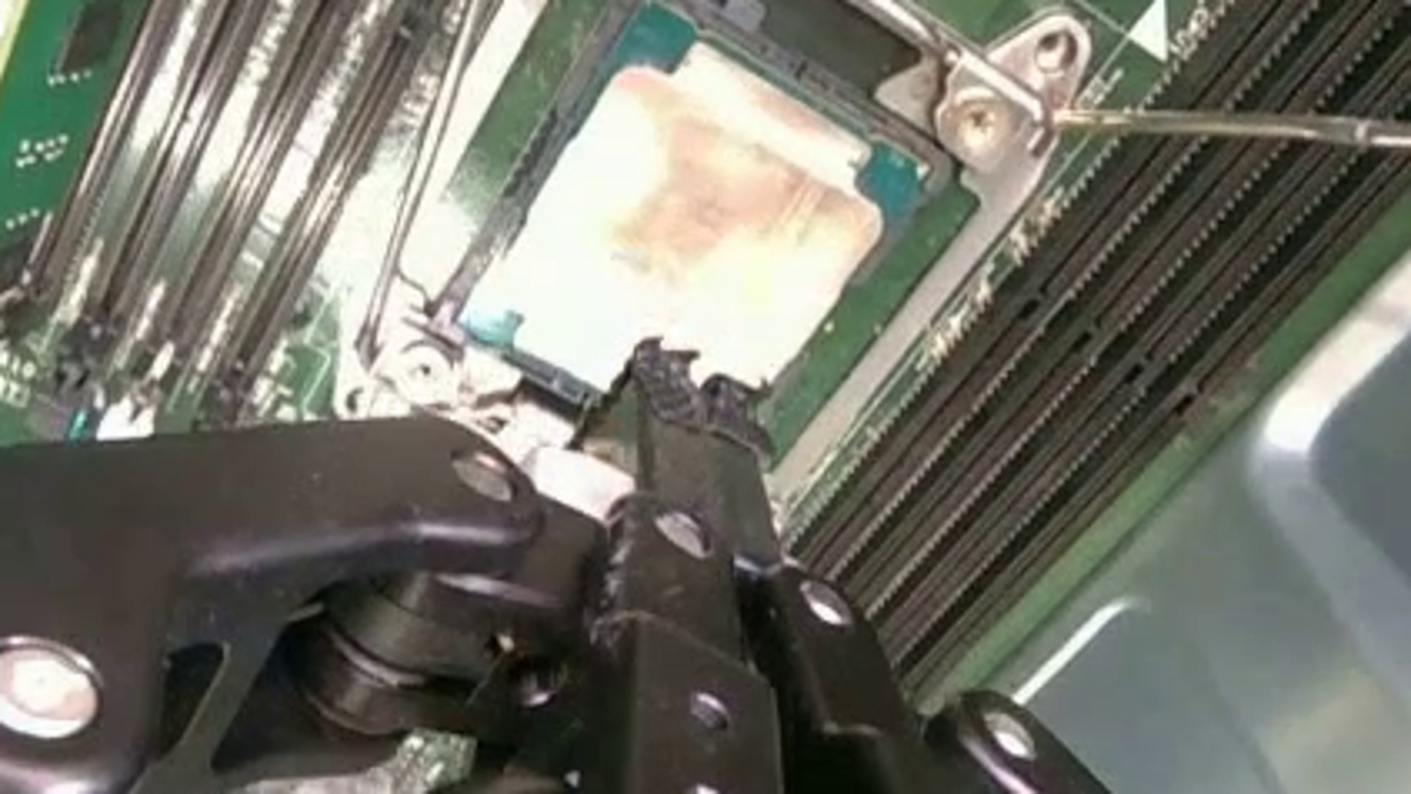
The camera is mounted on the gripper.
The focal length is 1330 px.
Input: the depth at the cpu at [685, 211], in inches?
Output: Somewhere near 7.0 inches.
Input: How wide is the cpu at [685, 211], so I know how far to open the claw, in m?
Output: Approximately 0.043 metres.
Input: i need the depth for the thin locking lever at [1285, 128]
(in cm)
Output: Roughly 16.9 centimetres from the viewpoint.
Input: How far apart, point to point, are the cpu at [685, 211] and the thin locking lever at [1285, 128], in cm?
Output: Approximately 7.8 centimetres.
